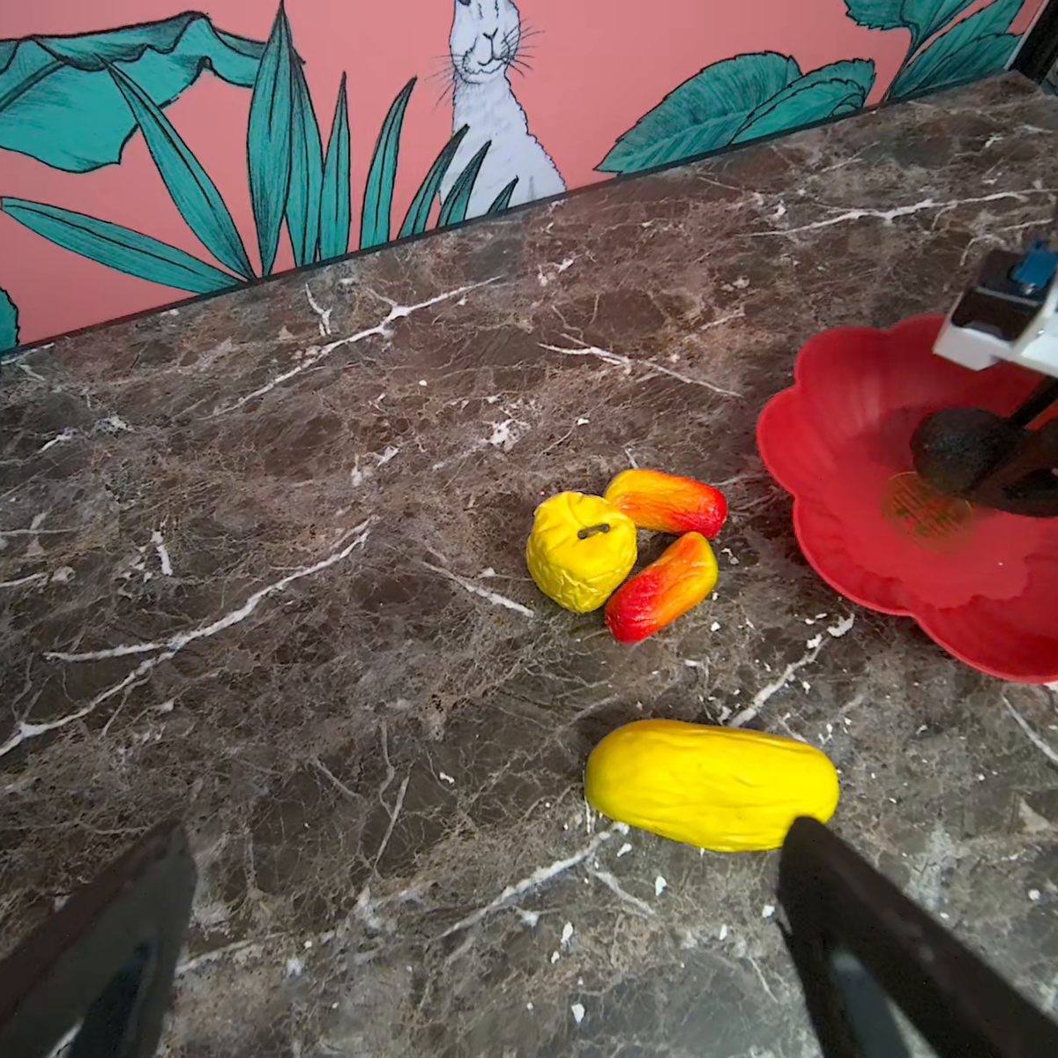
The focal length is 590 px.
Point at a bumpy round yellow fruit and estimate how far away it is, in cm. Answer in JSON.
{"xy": [584, 534], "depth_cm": 35.2}
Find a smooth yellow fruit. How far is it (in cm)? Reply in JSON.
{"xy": [703, 784], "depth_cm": 29.8}
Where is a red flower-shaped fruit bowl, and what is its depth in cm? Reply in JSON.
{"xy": [1025, 592], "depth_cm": 36.5}
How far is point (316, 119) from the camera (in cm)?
50.0
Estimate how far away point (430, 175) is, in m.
0.564
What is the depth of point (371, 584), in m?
0.409
